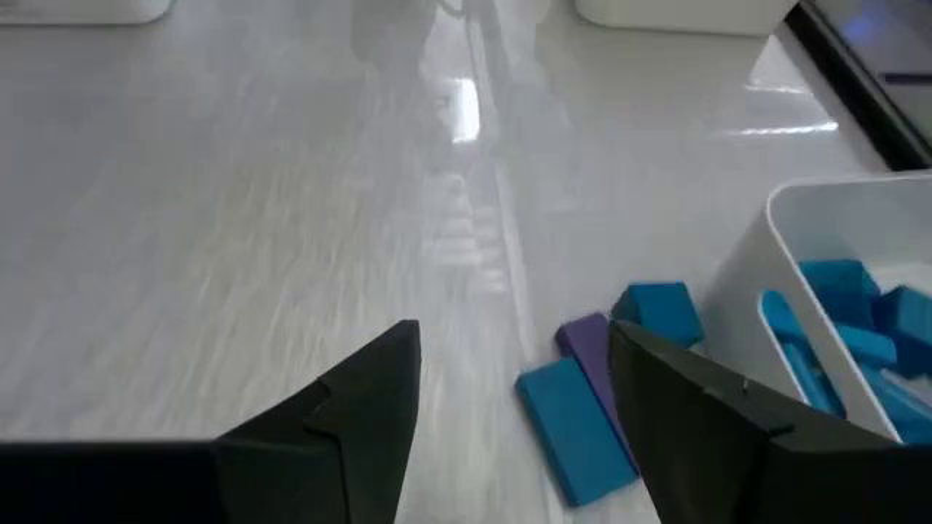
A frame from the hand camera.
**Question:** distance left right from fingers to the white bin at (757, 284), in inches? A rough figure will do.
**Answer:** 5 in right

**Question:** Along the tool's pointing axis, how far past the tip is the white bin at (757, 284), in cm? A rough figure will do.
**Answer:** 9 cm

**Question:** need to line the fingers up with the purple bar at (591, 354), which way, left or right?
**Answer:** right

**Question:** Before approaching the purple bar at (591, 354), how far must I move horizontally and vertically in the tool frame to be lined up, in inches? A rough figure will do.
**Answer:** 2 in right / 3 in down

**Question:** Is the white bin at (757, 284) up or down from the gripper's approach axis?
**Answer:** down

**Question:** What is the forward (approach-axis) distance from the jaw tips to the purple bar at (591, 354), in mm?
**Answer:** 103 mm

